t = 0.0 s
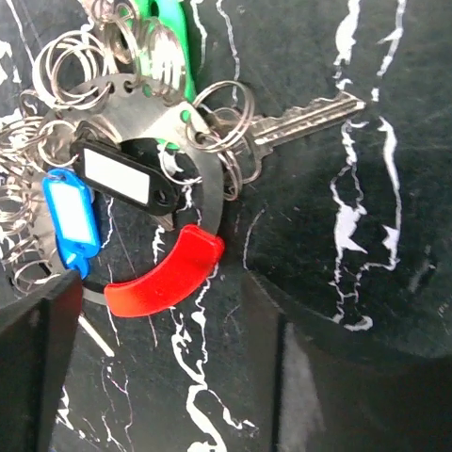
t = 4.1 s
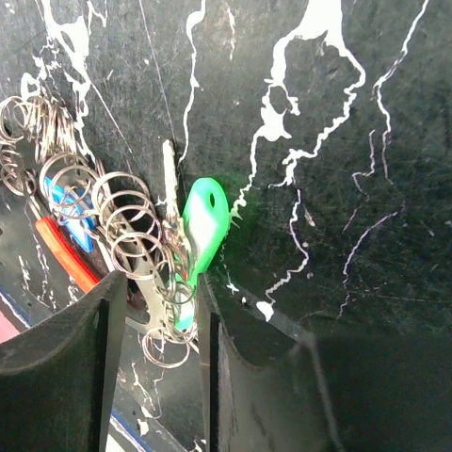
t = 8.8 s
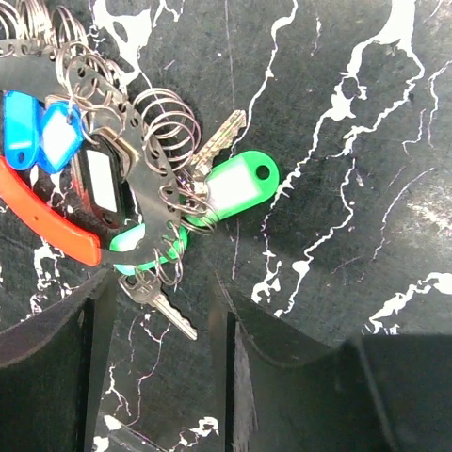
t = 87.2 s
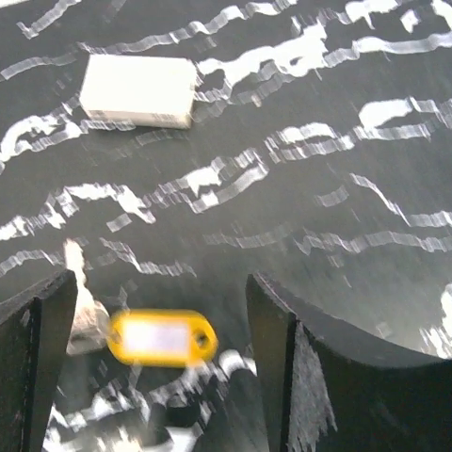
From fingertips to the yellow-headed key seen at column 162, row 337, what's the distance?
46 mm
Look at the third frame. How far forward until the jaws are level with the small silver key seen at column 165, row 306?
28 mm
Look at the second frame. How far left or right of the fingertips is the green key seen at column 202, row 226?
Right: 16 mm
